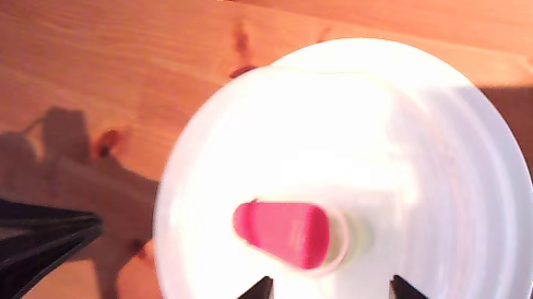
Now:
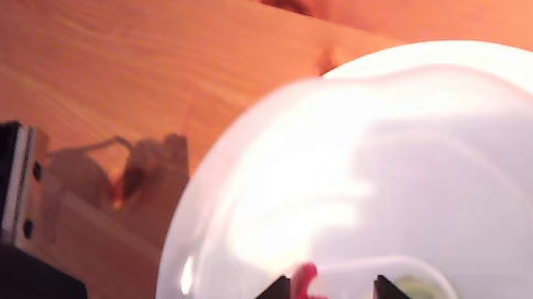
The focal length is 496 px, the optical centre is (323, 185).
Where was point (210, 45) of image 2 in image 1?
[156, 29]
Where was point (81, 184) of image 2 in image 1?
[71, 149]
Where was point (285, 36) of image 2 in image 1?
[209, 16]
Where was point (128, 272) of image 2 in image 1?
[114, 208]
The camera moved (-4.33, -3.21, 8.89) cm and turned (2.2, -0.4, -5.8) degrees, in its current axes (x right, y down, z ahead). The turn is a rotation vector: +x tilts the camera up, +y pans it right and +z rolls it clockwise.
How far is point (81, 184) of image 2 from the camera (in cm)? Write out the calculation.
Same point in image 1: (71, 149)
Lens distortion: small
Without the rotation = (71, 149) rotated by (-2.2, 0.4, 5.8) degrees = (80, 143)
Disparity in y = 143 - 184 = -41 px
Pixels from centre = 143 - 185 = -42 px
Depth = (focal length * move down - pixels from centre * move ahead) / disparity = (496 * (-3.21) - (-42) * 8.89) / (-41) = (-1592.16 - (-373.38)) / (-41) = -1218.78 / (-41) = 29.7 cm
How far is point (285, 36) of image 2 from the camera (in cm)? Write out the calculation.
Same point in image 1: (209, 16)
Lens distortion: small
Without the rotation = (209, 16) rotated by (-2.2, 0.4, 5.8) degrees = (230, 27)
Disparity in x = 230 - 285 = -55 px
Pixels from centre = 230 - 323 = -93 px
Depth = (focal length * move right - pixels from centre * move ahead) / disparity = (496 * (-4.33) - (-93) * 8.89) / (-55) = (-2147.68 - (-826.77)) / (-55) = -1320.91 / (-55) = 24.0 cm
